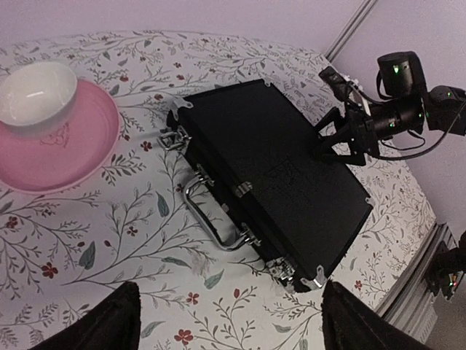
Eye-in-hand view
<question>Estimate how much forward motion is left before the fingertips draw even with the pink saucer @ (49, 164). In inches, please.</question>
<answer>6.8in</answer>
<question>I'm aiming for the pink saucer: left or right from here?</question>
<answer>left</answer>
